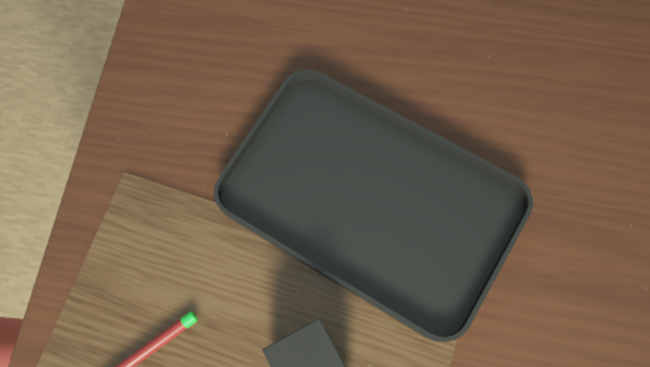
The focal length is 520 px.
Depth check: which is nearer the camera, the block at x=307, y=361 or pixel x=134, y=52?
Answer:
Closer: the block at x=307, y=361
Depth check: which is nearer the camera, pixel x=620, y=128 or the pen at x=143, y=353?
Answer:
Closer: the pen at x=143, y=353
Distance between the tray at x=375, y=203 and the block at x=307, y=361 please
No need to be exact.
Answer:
About 6 in.
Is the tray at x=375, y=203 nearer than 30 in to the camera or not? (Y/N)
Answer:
Y
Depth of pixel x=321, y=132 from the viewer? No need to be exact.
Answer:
Looks like 19 in.
